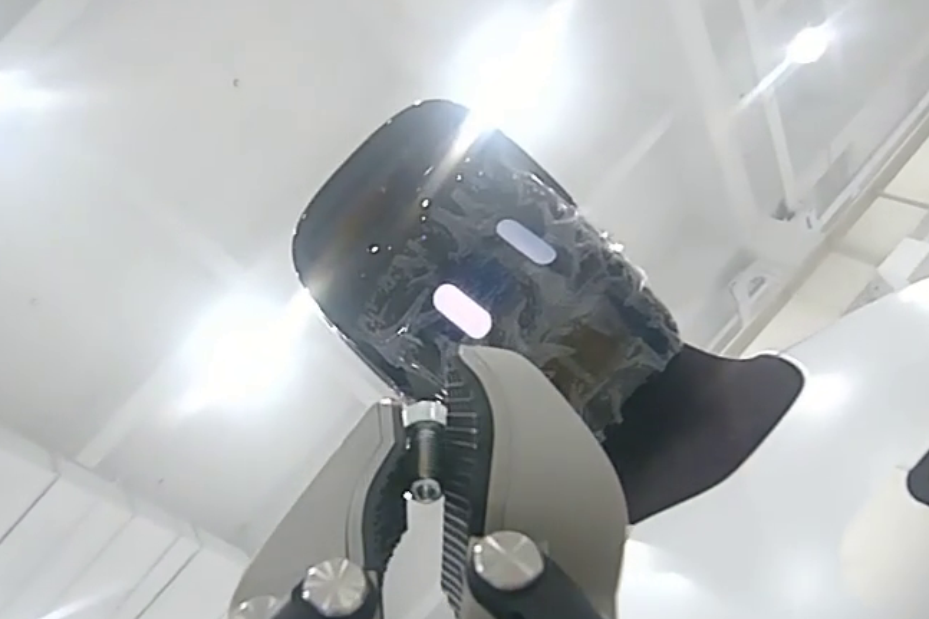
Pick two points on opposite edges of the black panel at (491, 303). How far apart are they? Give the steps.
Real span ≈ 20.5 cm
Endpoints: (347, 159), (613, 425)
Span in pixels = sqrt((613 - 347)^2 + (425 - 159)^2) = 376 px
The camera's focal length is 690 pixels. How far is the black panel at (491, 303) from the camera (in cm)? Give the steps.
Distance = focal length * real span / span in pixels = 690 * 20.5 / 376 = 37.6 cm
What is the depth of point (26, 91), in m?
2.938
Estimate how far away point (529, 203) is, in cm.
38.0
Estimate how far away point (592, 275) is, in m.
0.366
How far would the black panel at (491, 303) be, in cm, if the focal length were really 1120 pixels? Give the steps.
Distance = focal length * real span / span in pixels = 1120 * 20.5 / 376 = 61.1 cm
